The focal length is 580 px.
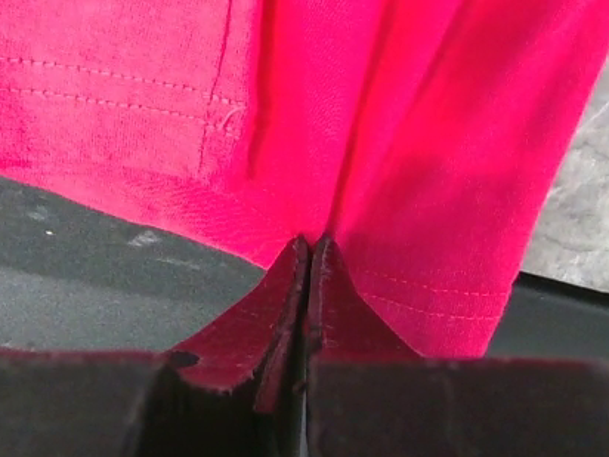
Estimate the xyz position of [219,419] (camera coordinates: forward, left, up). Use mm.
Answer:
(48, 7, -15)

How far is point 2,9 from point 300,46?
0.211 feet

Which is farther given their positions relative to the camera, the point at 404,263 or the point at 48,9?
the point at 404,263

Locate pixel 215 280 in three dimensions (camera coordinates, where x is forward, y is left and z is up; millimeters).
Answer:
(163, 24, -14)

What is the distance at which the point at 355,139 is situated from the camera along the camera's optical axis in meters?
0.132

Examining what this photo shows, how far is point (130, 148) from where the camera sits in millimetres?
135

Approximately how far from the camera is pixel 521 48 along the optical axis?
0.389ft

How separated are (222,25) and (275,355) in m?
0.075

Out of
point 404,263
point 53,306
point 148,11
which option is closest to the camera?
point 148,11

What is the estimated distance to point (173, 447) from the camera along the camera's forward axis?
4.0cm

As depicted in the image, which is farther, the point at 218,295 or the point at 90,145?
the point at 218,295

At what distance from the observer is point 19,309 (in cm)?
17.1

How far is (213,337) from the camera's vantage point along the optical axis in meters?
0.087

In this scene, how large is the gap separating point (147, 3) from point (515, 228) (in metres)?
0.098

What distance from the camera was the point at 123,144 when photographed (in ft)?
0.442

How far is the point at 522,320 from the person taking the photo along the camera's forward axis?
168 millimetres

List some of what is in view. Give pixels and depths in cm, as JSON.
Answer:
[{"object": "hem", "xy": [444, 305], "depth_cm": 14.9}]

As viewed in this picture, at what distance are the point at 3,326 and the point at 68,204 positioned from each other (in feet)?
0.158
